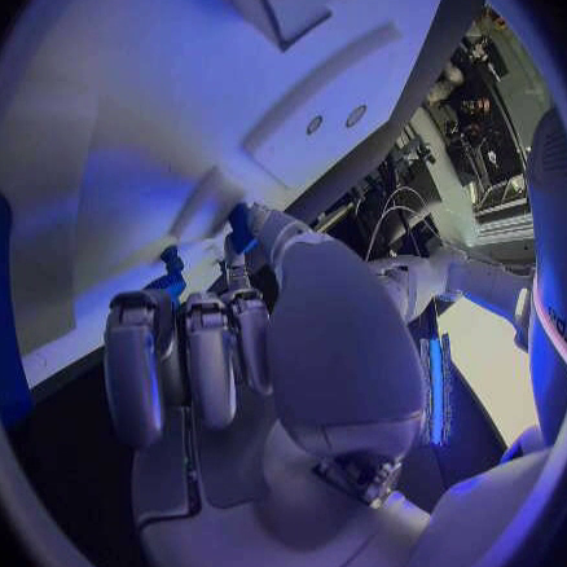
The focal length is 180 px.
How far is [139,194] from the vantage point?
0.058 m

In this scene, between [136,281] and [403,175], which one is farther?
[403,175]

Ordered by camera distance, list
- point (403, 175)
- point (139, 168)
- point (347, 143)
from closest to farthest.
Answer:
1. point (139, 168)
2. point (347, 143)
3. point (403, 175)

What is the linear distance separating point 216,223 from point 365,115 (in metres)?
0.152

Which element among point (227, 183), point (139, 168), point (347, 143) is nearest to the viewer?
point (139, 168)

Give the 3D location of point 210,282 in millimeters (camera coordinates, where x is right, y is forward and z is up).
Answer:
(-132, 298, 1)

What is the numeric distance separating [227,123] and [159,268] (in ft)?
0.368

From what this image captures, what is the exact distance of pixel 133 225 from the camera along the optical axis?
0.068 meters

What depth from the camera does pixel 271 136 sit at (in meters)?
0.081

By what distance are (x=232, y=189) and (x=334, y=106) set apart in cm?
8.1

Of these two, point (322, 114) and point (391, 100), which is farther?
point (391, 100)

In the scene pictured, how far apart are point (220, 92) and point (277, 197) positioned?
0.431 feet

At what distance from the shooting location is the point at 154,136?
4.4 centimetres

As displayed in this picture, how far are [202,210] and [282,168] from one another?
6.5 centimetres

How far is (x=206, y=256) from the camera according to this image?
187 mm

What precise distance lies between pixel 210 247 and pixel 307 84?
14.9 cm

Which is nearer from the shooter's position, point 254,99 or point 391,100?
point 254,99

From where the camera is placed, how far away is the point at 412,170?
3.512 feet

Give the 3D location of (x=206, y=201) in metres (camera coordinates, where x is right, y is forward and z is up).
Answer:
(-0.046, 0.094, 0.040)

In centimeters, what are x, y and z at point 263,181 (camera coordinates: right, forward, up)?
(-1.6, 12.9, 6.5)

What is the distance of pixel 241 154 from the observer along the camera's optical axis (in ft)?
0.289

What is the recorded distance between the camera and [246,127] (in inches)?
2.89

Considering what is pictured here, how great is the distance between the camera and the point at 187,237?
0.108m
